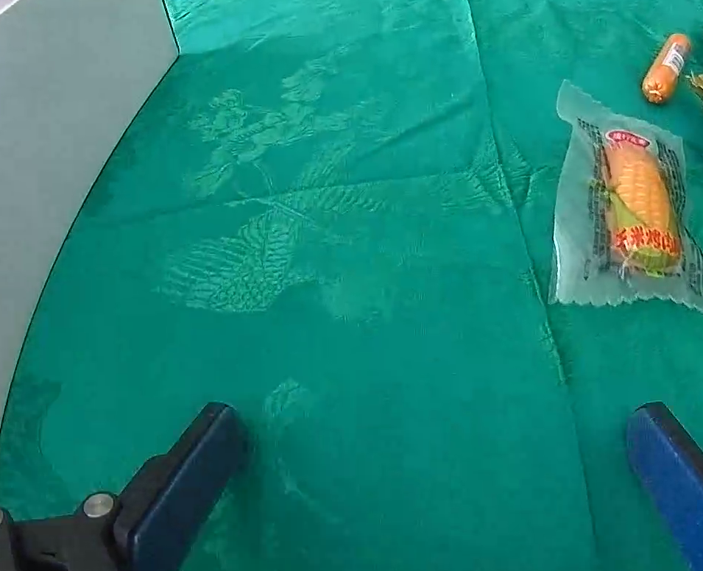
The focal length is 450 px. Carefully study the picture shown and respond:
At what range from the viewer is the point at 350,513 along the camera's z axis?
103mm

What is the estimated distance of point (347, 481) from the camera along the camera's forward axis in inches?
4.23

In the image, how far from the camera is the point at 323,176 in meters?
0.17

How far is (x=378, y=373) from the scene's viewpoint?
123 mm

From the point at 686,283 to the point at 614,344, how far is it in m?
0.03

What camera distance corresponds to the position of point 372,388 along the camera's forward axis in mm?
121

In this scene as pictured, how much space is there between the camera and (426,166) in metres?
0.17

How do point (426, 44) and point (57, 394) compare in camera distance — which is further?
point (426, 44)

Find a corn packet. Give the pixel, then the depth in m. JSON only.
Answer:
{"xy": [634, 212], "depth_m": 0.118}

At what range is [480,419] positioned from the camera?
110 millimetres

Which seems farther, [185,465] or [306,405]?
[306,405]

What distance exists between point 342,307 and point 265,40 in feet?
0.68

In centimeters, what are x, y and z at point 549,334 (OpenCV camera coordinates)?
(5.6, 1.4, 12.0)

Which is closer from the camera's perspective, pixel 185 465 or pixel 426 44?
pixel 185 465

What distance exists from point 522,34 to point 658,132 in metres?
0.12

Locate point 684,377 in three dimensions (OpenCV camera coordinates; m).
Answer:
(0.095, 0.028, 0.104)

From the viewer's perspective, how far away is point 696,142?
0.16m

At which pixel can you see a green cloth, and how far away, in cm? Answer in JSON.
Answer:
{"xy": [353, 227], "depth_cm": 15.3}

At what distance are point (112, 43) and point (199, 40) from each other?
0.10 meters

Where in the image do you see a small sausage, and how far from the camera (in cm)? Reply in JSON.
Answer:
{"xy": [668, 68], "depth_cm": 17.0}
